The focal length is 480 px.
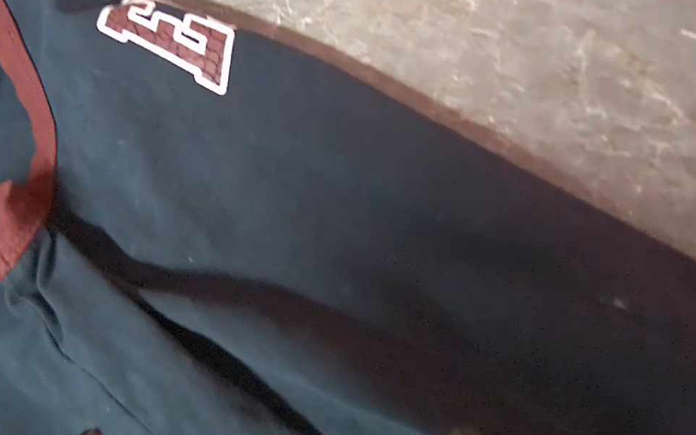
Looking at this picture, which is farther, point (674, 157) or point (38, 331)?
point (674, 157)

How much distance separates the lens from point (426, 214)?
19.4cm

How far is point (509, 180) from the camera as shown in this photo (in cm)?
19.0

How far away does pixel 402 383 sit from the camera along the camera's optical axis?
18.2 cm

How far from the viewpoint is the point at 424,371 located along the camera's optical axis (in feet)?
0.607

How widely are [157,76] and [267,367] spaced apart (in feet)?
0.380

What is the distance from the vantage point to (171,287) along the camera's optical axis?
18.6cm

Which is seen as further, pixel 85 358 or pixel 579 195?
pixel 579 195

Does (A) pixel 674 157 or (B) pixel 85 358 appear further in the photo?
(A) pixel 674 157

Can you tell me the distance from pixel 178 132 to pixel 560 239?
0.150 m

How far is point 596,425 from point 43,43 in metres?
0.250

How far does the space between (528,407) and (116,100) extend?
0.191m

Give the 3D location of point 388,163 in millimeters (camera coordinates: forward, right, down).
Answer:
(195, 14, -20)

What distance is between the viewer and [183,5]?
0.702 feet

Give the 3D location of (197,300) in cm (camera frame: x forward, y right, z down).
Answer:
(18.3, -6.0, 3.0)

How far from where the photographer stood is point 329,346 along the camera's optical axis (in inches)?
7.21

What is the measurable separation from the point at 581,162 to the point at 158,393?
18.2 centimetres

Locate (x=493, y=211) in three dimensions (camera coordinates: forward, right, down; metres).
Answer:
(0.190, 0.051, -0.003)

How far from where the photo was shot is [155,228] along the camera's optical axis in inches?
7.76

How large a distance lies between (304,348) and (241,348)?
0.078 feet

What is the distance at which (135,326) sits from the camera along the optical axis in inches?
7.04
